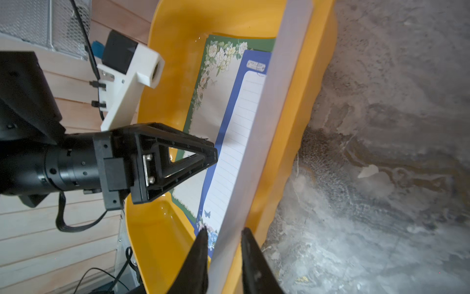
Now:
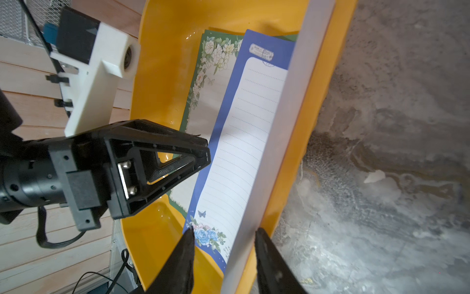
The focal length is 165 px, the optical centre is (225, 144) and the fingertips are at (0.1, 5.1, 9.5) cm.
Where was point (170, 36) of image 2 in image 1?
[177, 41]
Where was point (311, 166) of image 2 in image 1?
[307, 163]
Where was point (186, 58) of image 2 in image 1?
[191, 61]
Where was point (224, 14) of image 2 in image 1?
[226, 20]
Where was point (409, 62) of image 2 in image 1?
[399, 58]
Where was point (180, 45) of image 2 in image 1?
[186, 50]
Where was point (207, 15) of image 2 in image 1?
[211, 22]
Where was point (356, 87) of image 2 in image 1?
[349, 84]
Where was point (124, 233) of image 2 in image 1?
[129, 230]
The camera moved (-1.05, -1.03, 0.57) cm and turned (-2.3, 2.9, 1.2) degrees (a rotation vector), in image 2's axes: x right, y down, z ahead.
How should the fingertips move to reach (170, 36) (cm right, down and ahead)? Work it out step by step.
Match in image 1: (177, 41)
Lens distortion: small
Corrected for the turn = (177, 41) rotated by (2.3, -2.9, -1.2) degrees = (164, 31)
Shift in x = 164 − 170 = -6 px, too small to triangulate
Depth ≈ 23.4 cm
Right of the camera ≈ -7.9 cm
Down from the camera ≈ -14.4 cm
Offset = (right, down, depth) − fingertips = (-7.9, -14.4, 23.4) − (0.1, 5.1, 9.5) = (-8.0, -19.5, 13.9) cm
Between the fingers? no
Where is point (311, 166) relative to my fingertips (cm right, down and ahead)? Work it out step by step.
Match in image 1: (307, 163)
Lens distortion: small
Corrected for the turn = (307, 163) rotated by (2.3, -2.9, -1.2) degrees = (297, 154)
Shift in x = 297 − 311 = -14 px
Pixels from centre = 297 − 225 = 72 px
Depth = (focal length × move right − pixels from centre × move ahead) / shift = (165 × (-1.05) − 72 × 0.57) / (-14) = (-173.25 − 41.04) / (-14) = -214.29 / (-14) = 15.3 cm
Right of the camera = (x − centre x) × depth / focal length = (311 − 225) × 15.3 / 165 = 8.0 cm
Down from the camera = (y − centre y) × depth / focal length = (166 − 144) × 15.3 / 165 = 2.0 cm
Offset = (right, down, depth) − fingertips = (8.0, 2.0, 15.3) − (0.1, 5.1, 9.5) = (7.9, -3.1, 5.8) cm
Between the fingers? no
